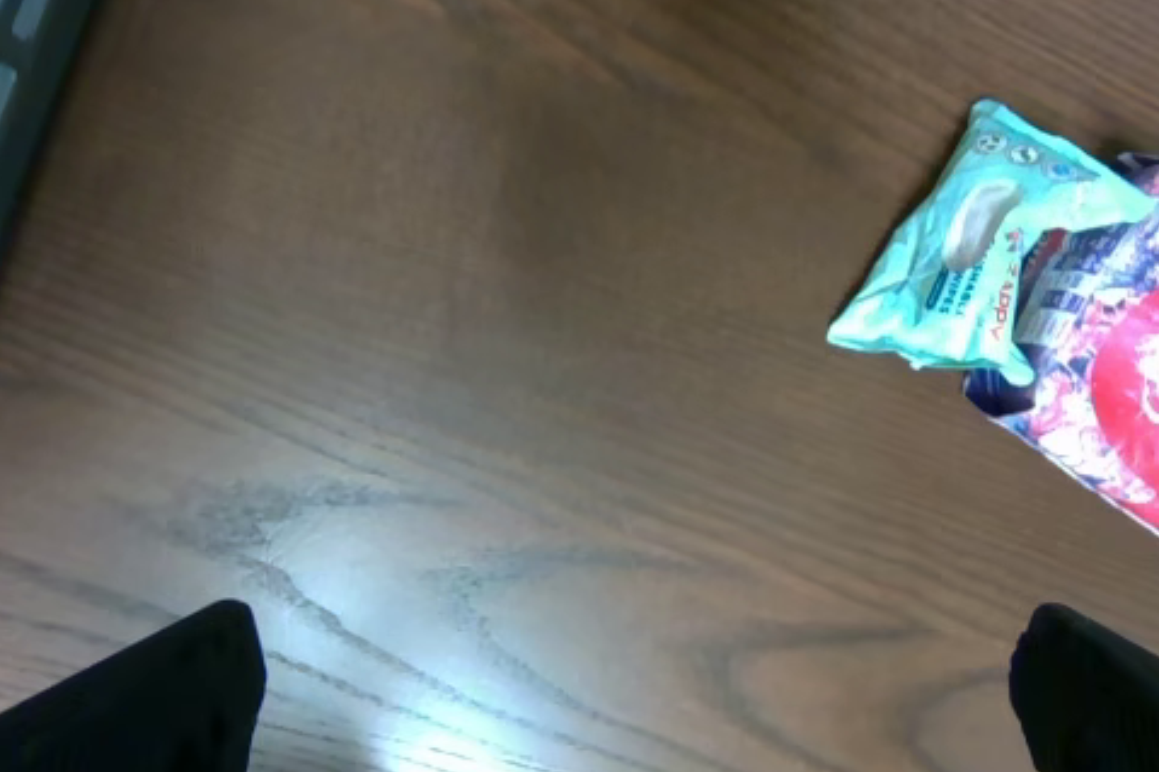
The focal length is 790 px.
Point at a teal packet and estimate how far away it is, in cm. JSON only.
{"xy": [930, 310], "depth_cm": 31.5}
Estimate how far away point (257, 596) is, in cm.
30.6
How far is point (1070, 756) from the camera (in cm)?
8.4
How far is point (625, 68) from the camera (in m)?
0.325
